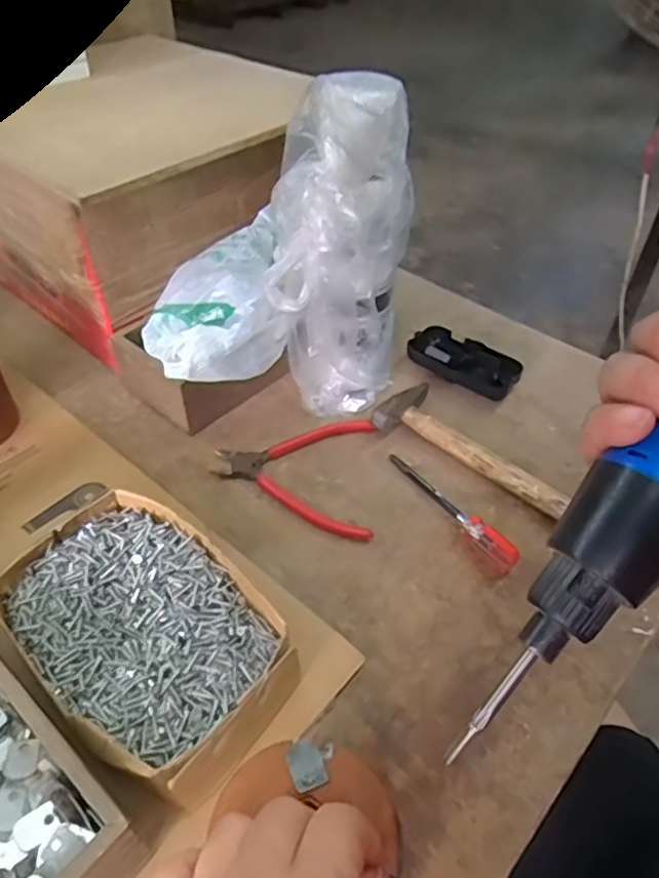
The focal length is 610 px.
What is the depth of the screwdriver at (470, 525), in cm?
48.3
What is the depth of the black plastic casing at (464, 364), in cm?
59.8
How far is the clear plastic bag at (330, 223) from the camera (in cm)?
49.6
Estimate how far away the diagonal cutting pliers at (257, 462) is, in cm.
51.0
